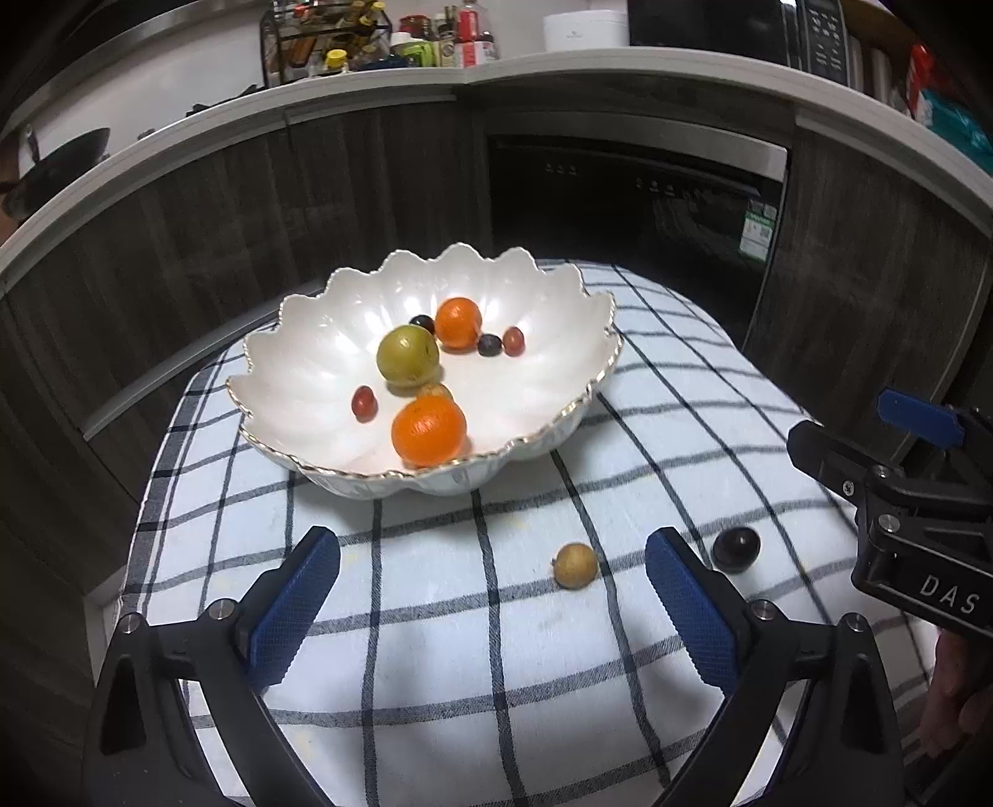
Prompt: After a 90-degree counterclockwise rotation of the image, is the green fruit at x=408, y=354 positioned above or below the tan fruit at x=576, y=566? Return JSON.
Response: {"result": "below"}

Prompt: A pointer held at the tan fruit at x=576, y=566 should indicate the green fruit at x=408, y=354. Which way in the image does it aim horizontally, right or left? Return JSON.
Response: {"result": "left"}

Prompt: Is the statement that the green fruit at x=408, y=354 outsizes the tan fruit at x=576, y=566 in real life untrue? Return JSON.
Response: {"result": "no"}

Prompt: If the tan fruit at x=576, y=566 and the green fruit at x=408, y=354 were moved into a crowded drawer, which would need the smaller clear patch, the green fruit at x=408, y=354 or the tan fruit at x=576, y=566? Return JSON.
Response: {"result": "the tan fruit"}

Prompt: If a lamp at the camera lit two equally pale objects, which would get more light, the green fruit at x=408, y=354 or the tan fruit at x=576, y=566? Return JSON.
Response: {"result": "the tan fruit"}

